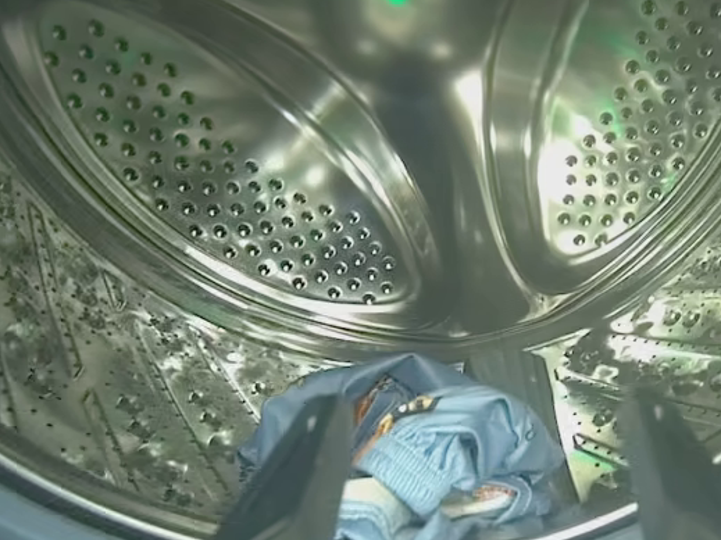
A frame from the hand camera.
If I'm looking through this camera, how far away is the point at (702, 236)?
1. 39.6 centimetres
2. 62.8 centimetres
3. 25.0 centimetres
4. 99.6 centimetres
1. 39.6 centimetres
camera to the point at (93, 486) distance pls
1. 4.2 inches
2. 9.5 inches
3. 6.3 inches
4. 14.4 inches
2. 9.5 inches
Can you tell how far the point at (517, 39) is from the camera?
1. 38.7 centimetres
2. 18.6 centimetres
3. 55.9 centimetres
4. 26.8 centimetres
1. 38.7 centimetres
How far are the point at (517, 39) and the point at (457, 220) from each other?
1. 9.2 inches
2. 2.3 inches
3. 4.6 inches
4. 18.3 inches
3. 4.6 inches
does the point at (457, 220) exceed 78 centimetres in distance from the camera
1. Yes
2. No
2. No
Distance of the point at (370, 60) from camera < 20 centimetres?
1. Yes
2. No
2. No
